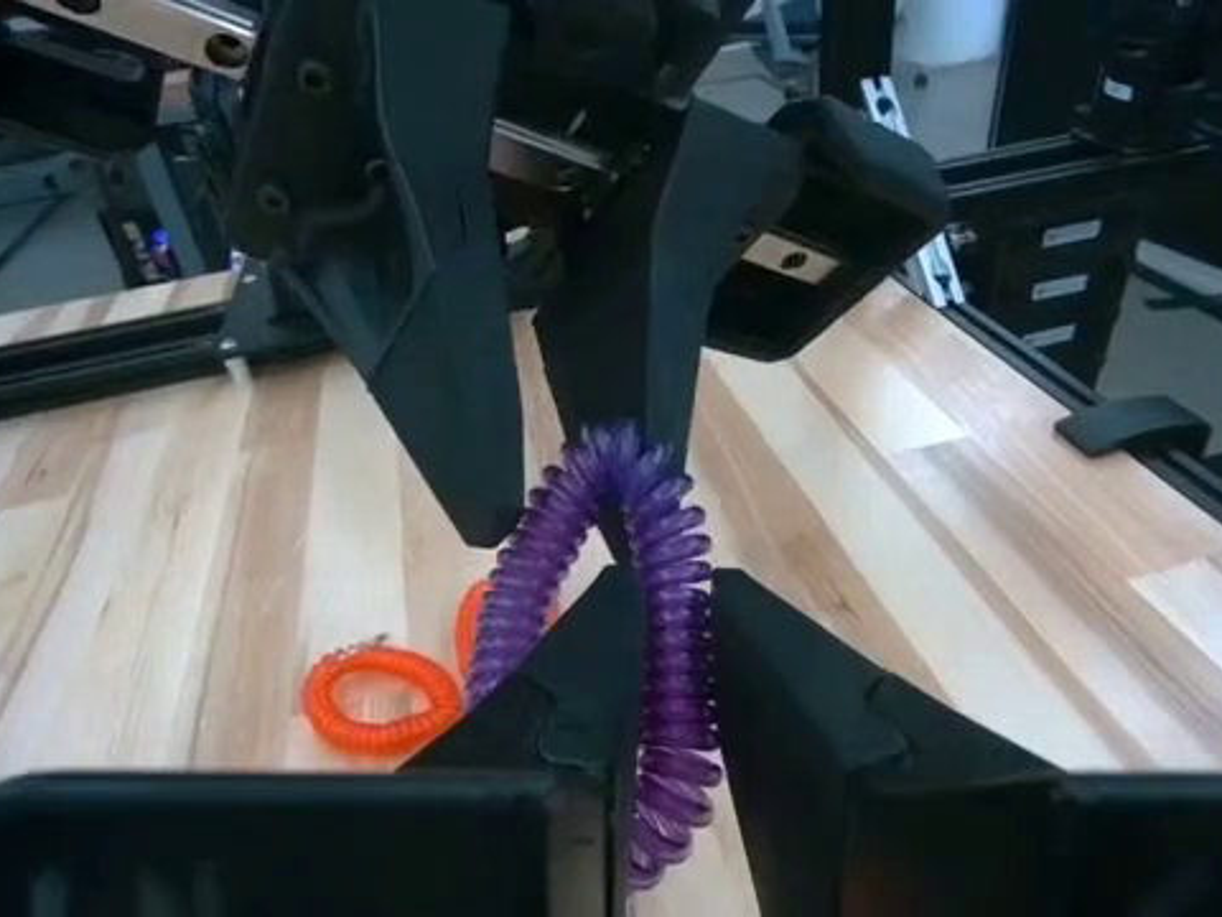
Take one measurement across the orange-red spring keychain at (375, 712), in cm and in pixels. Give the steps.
Real size ≈ 4.0 cm
Edges: (359, 751), (403, 651)
Size in pixels = √((403 - 359)² + (751 - 651)²) = 109 px
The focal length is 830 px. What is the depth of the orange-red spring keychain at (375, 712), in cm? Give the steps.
Distance = focal length · real size / size in pixels = 830 · 4.0 / 109 = 30.5 cm
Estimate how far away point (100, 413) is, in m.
0.517
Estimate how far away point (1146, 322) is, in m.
2.265
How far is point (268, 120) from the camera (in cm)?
12.9
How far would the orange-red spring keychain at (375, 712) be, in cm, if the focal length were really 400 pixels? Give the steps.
Distance = focal length · real size / size in pixels = 400 · 4.0 / 109 = 14.7 cm
